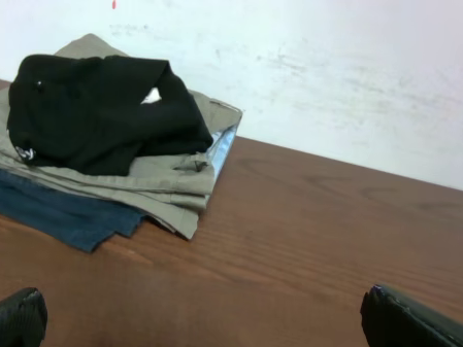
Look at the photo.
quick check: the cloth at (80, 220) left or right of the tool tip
left

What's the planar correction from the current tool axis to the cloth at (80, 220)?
12.1 centimetres to the left, 10.1 centimetres down

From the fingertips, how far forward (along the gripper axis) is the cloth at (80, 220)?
~20.6 centimetres

